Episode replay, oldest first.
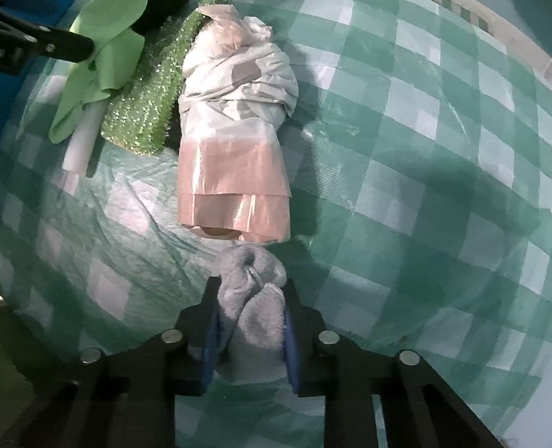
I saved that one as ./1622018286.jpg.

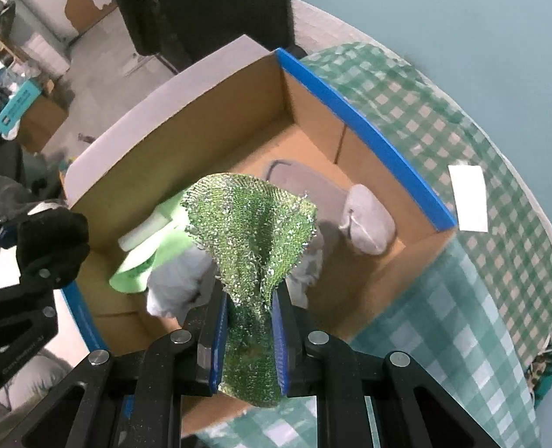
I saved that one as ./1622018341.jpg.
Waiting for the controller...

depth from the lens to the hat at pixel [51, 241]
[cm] 12.3
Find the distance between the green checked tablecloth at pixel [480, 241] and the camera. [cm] 57.6
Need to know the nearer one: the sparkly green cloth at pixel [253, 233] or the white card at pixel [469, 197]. sparkly green cloth
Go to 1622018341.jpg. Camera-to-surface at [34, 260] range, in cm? 11.2
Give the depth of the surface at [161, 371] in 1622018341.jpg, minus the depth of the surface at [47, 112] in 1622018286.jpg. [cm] -8.7
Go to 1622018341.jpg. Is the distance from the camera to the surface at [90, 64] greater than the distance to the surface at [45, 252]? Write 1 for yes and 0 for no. 1
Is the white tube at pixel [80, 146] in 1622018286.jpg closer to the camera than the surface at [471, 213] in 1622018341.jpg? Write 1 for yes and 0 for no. 1
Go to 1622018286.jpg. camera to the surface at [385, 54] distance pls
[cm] 13.1
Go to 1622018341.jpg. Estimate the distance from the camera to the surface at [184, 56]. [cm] 74.0
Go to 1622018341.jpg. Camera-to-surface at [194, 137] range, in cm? 25.5
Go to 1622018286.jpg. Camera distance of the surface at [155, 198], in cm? 13.8
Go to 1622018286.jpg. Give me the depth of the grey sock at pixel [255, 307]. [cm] 9.5
